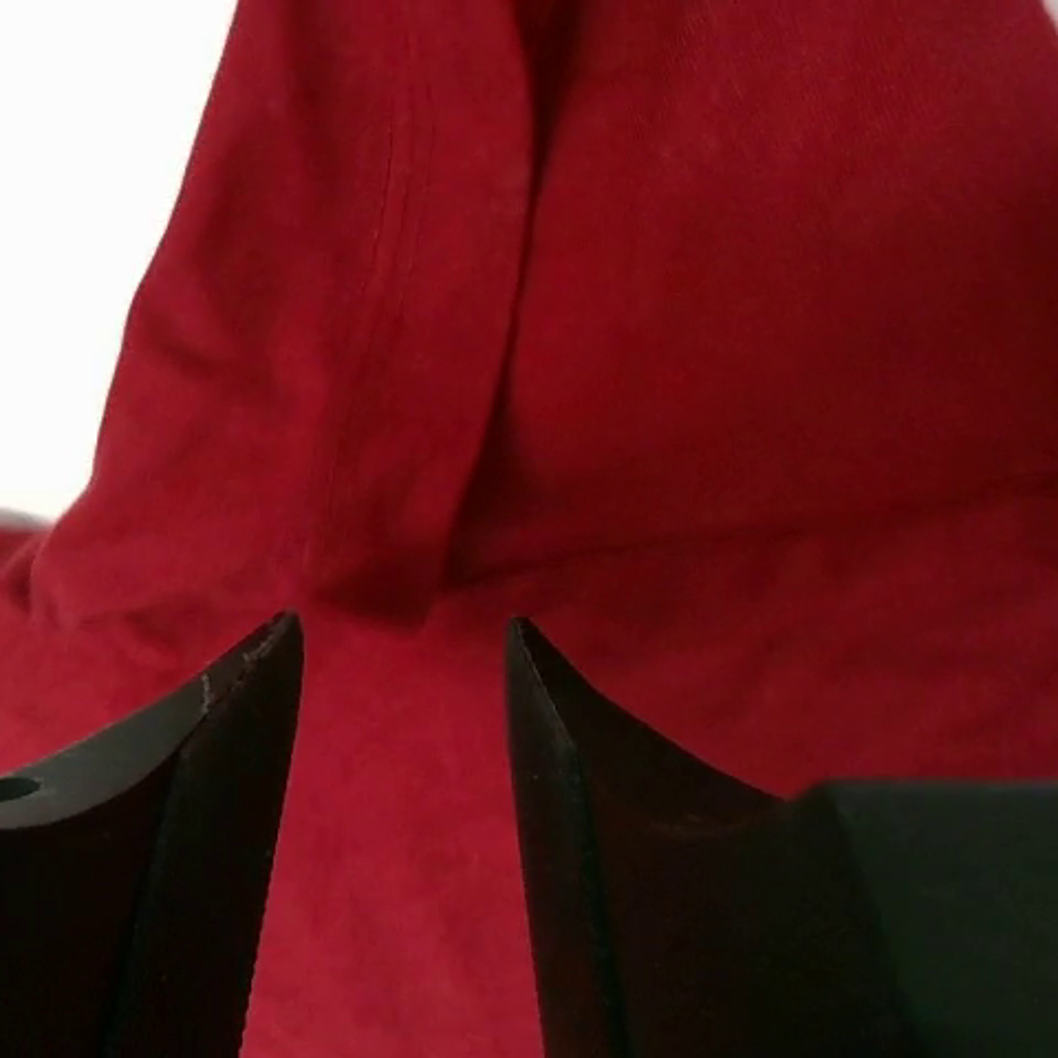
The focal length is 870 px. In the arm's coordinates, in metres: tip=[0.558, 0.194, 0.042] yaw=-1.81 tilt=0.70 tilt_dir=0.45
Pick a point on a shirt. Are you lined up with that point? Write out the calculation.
Shirt: pixel (371, 375)
Spot straight below the gripper: (452, 591)
Error right in the image ≈ -0.010 m
Error up in the image ≈ 0.042 m
Image right, in the arm's axes = (cos(yaw), sin(yaw)) = (cos(-1.81), sin(-1.81)) = (-0.237, -0.972)
Image up, in the arm's axes = (-sin(yaw), cos(yaw)) = (0.972, -0.237)
Move = error right · image right + error up · image up = -0.010 · (-0.237, -0.972) + 0.042 · (0.972, -0.237) = (0.043, 0.000) m
Goal = tip + move = (0.558, 0.194) + (0.043, 0.000) = (0.601, 0.194) m
Distance to move = √(0.043² + 0.000²) = 0.043 m
Lined up (within 0.02 m)? 0.043 ≥ 0.02, so no
